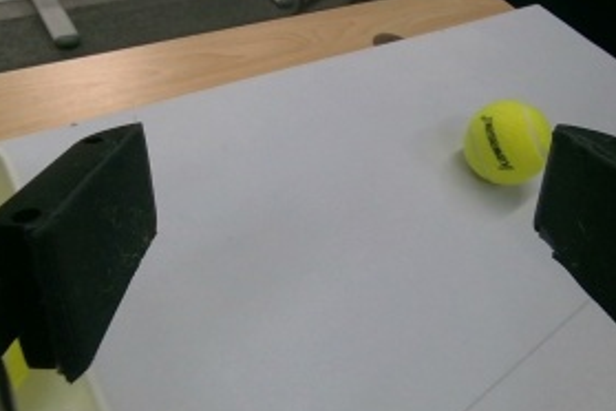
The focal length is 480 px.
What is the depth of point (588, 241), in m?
0.088
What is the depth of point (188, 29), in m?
1.631
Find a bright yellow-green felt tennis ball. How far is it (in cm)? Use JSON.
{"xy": [508, 131], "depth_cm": 35.3}
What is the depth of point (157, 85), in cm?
42.5
